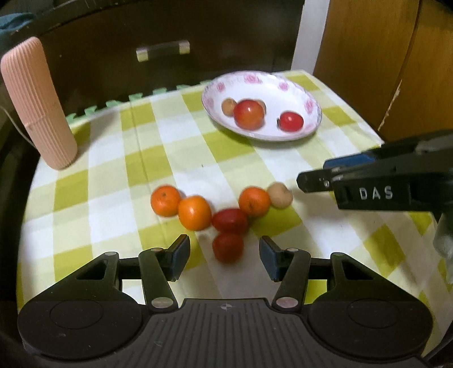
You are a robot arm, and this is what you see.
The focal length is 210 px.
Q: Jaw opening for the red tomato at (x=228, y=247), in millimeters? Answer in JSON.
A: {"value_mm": 29}
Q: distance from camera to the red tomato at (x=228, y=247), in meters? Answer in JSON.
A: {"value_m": 0.183}
